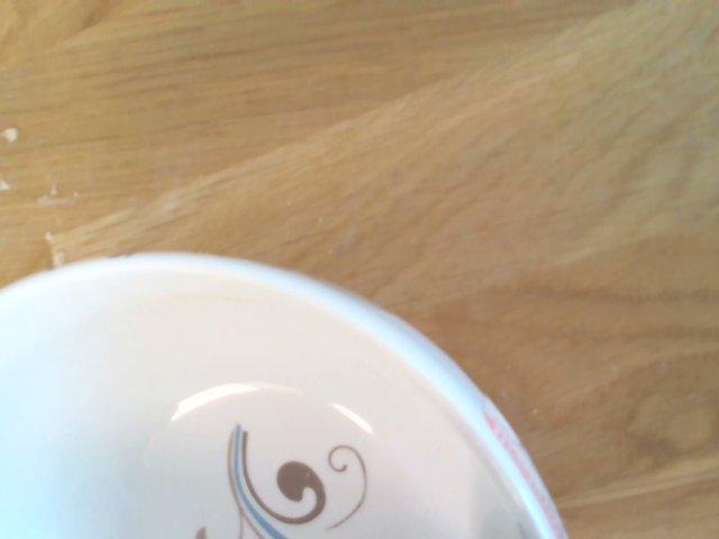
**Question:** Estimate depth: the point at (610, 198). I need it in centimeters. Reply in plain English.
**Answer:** From the lens, the point at (610, 198) is about 15.6 cm away.

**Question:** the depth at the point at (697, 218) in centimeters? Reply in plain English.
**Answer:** As far as I can tell, the point at (697, 218) is 15.1 cm from the camera.

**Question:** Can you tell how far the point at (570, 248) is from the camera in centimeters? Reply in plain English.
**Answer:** The point at (570, 248) sits 15.8 cm from the camera.

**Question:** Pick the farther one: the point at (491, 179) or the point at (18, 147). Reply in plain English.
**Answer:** Of the point at (491, 179) and the point at (18, 147), the more remote from the camera is the point at (18, 147).

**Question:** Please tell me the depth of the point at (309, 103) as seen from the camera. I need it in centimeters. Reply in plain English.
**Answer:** The point at (309, 103) lies at roughly 17.3 cm from the camera.

